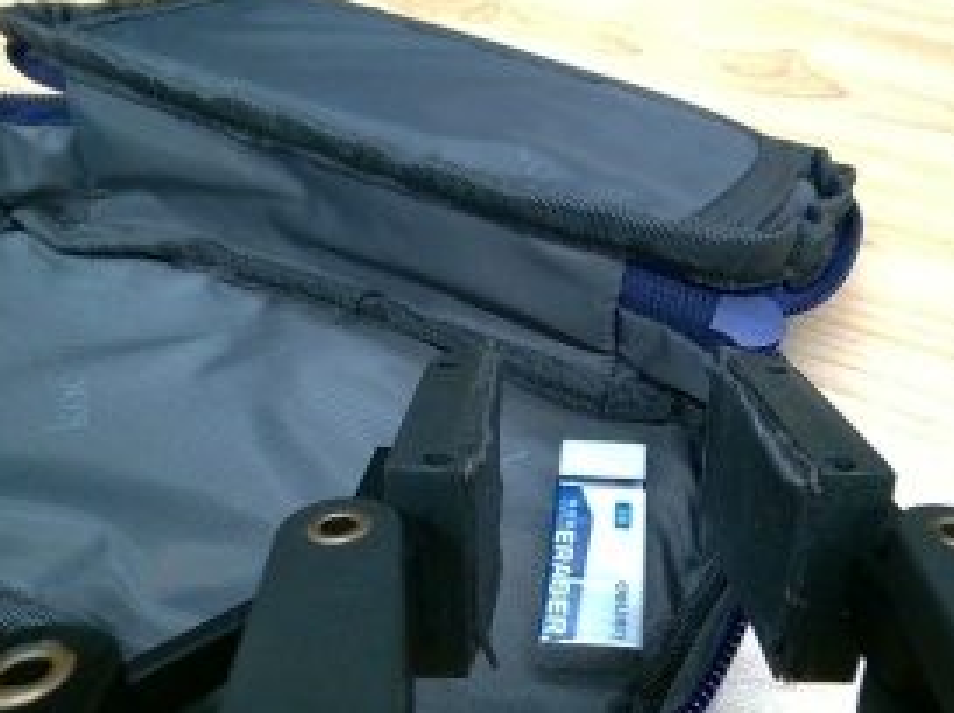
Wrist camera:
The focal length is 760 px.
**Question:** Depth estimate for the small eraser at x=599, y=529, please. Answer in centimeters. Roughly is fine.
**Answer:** 14

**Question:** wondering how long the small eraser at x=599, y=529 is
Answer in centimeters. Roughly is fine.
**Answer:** 4

